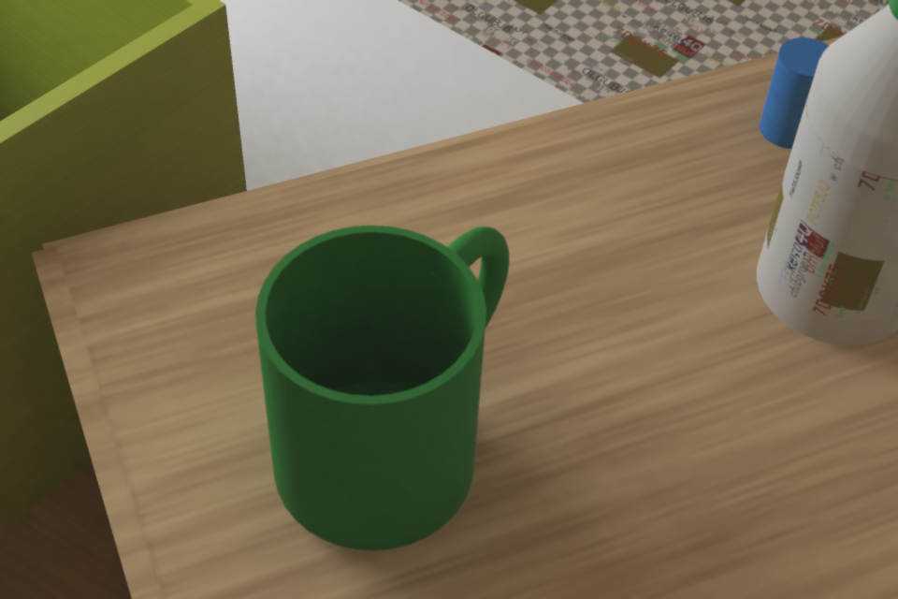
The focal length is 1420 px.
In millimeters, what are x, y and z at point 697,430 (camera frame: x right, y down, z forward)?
(90, 47, 511)

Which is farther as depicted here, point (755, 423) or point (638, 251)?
point (638, 251)

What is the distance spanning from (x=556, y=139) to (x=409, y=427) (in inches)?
8.57

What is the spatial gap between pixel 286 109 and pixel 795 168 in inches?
17.50

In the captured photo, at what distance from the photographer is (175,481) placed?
490 mm

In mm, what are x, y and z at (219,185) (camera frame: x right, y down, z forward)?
(-108, -54, 668)

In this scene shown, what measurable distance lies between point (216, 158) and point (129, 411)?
0.592ft

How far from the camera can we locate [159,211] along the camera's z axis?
25.33 inches

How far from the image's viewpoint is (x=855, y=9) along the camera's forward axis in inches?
91.67

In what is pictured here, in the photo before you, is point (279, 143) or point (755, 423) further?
point (279, 143)

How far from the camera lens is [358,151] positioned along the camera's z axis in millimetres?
859

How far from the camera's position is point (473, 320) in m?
0.444

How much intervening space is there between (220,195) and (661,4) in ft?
5.792

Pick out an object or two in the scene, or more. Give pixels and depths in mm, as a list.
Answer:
- mug (375, 343): 498 mm

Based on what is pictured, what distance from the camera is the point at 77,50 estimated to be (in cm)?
70.5

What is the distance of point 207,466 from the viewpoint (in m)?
0.495

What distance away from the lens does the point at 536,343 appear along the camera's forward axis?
21.01 inches

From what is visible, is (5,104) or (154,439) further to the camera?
(5,104)
